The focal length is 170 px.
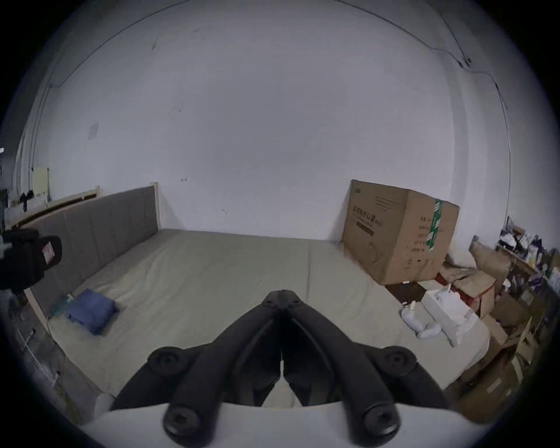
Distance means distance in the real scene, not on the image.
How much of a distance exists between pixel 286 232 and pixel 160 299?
0.927m

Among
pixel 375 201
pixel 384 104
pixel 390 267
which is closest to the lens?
pixel 390 267

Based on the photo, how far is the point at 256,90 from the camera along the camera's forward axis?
2.963ft

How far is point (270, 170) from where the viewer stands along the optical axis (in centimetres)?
109.2

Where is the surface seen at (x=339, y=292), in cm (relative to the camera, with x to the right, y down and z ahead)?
(26.2, 29.5, 65.5)

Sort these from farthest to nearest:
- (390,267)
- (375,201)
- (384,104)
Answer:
(384,104) > (375,201) > (390,267)

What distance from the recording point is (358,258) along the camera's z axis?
0.966 meters

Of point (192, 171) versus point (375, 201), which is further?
point (192, 171)

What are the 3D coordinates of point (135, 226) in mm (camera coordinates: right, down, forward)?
(-948, 16, 815)

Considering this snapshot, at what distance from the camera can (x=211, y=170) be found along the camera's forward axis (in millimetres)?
1062

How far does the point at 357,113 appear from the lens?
0.973 m

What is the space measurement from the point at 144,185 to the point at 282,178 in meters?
1.127

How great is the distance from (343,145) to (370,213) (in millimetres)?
541

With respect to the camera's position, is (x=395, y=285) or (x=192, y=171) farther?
(x=192, y=171)

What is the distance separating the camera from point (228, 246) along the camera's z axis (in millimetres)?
984

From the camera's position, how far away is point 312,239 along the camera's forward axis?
1.251 m

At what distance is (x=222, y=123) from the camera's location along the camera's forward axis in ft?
3.173

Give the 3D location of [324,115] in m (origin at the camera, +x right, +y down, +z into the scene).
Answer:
(0.317, -0.772, 0.981)

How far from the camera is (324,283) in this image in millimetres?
710

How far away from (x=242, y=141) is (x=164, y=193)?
28.62 inches

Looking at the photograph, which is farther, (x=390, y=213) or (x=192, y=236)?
(x=192, y=236)

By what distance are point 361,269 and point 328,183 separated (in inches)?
25.05

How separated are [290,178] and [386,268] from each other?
819 mm
